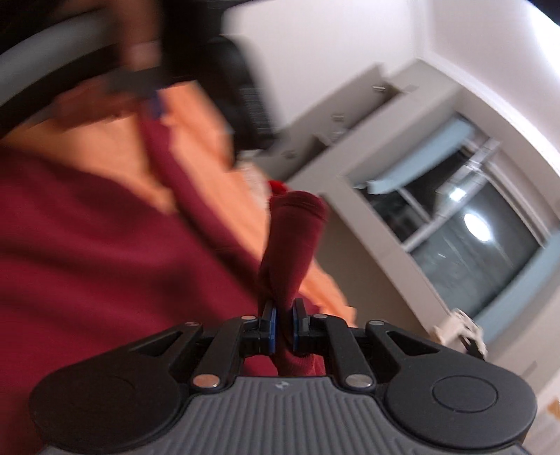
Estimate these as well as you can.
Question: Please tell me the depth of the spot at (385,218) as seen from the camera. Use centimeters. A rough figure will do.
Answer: 246cm

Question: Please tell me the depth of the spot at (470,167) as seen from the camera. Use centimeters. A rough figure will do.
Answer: 164cm

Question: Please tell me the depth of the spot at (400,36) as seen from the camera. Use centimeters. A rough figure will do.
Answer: 161cm

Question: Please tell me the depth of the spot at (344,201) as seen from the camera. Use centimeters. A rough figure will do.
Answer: 189cm

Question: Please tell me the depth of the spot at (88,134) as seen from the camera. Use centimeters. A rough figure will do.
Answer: 16cm

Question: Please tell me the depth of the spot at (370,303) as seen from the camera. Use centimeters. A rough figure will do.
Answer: 211cm

